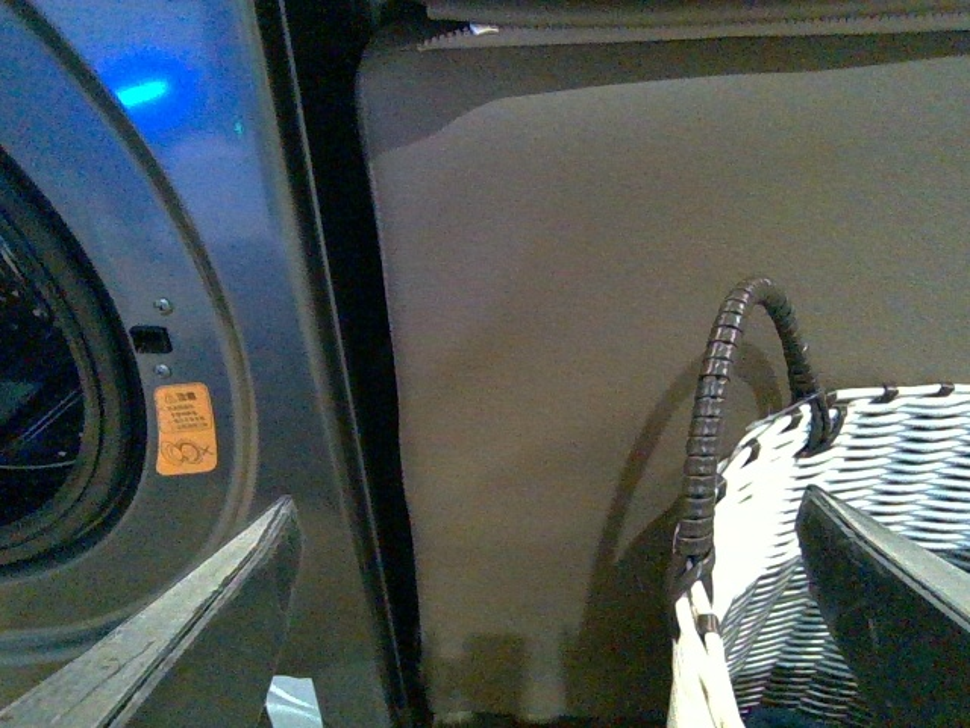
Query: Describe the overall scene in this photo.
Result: A grey front-loading machine with a round opening, which looks like a washing machine, is on the left. A large brown surface fills the middle and background, and a white woven basket with a dark brown handle is on the right.
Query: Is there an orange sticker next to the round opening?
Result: Yes, there is.
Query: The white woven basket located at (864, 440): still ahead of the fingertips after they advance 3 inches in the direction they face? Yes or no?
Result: yes
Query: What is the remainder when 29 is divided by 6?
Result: The remainder is 5.
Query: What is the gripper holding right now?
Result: The gripper doesn't appear to be holding anything, as its jaws are wide apart.
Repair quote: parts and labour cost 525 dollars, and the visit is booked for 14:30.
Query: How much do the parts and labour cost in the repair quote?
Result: The parts and labour cost 525 dollars.
